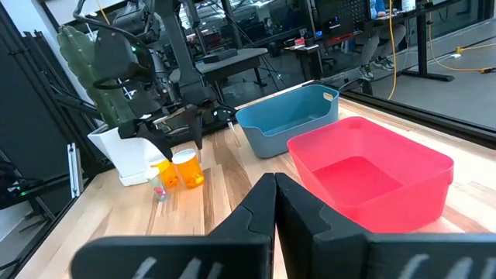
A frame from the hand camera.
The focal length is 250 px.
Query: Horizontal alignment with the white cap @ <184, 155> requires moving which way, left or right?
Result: left
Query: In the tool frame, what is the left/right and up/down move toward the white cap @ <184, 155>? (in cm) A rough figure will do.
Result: left 15 centimetres, down 15 centimetres
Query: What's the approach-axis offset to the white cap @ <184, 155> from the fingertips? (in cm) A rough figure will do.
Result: around 36 centimetres
